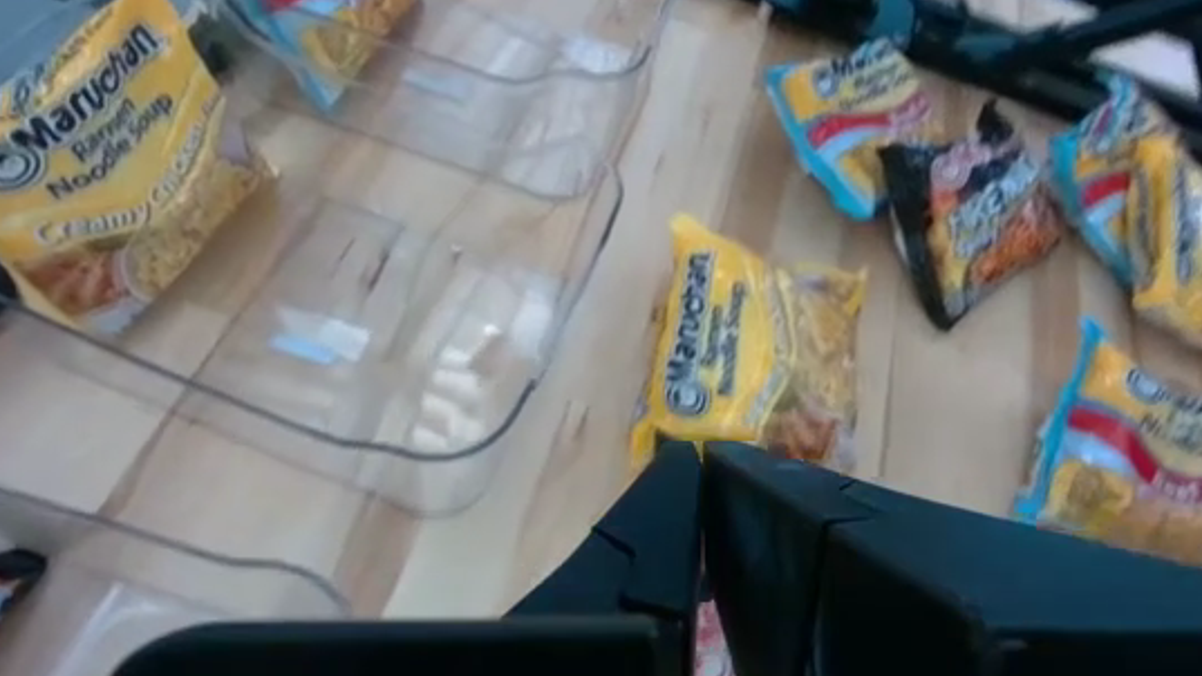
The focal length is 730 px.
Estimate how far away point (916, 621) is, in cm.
4.7
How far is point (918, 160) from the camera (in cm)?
44.4
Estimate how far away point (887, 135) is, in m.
0.48
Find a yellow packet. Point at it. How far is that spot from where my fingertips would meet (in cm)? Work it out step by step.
Where the fingertips would meet: pixel (698, 477), depth: about 11.0 cm
Yellow packet: pixel (95, 173), depth: about 30.3 cm
Ahead = object depth - fingertip depth = 30.3 - 11.0 = 19.3 cm
Right of the fingertips: about -23.7 cm
Down from the fingertips: about -9.4 cm
Distance = sqrt(ahead^2 + right^2 + down^2) = sqrt(19.3^2 + (-23.7)^2 + (-9.4)^2) = 32.0 cm
